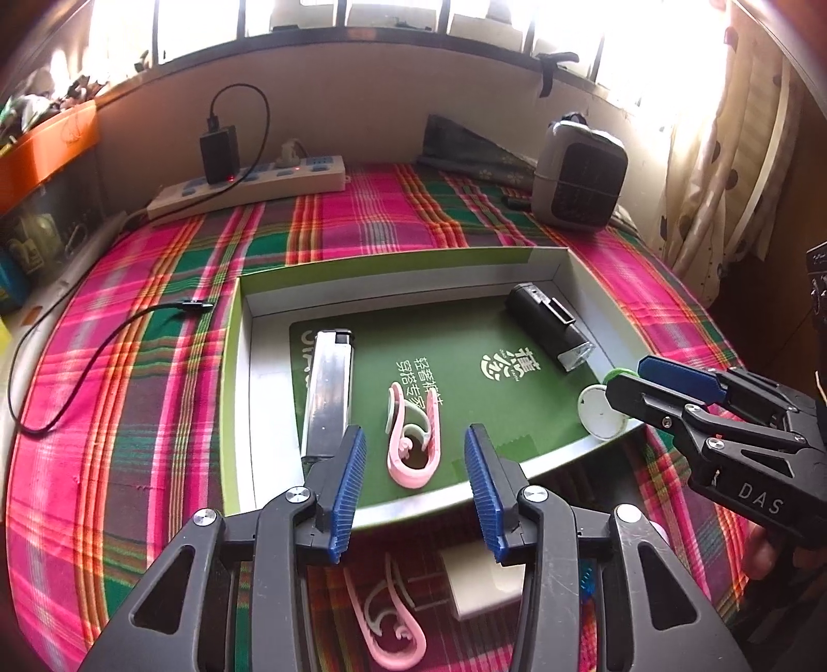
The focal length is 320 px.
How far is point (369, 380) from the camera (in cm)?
17.0
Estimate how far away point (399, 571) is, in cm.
10.2
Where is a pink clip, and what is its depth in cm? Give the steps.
Pixel: (400, 444)
Edge pixels: (390, 435), (440, 434)
Apparent size = sqrt((440 - 390)^2 + (435 - 434)^2) = 50 px
Actual size: about 2.2 cm
Depth = focal length * actual size / apparent size = 320 * 2.2 / 50 = 14.1 cm
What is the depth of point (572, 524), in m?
0.06
